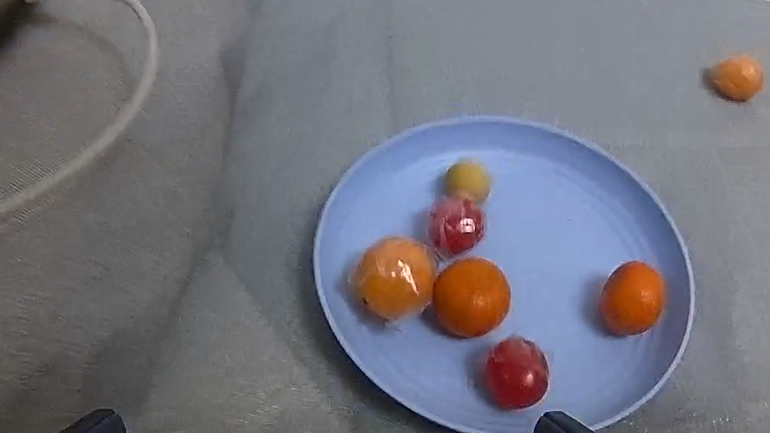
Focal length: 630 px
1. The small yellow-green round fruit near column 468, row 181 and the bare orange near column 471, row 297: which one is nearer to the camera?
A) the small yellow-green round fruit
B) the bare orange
B
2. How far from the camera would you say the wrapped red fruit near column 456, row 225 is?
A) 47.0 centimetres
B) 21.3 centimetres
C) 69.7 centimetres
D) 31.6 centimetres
D
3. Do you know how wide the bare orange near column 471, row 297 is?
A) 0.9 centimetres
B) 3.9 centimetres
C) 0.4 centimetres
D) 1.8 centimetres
B
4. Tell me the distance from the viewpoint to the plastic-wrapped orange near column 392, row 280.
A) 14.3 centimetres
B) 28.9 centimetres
B
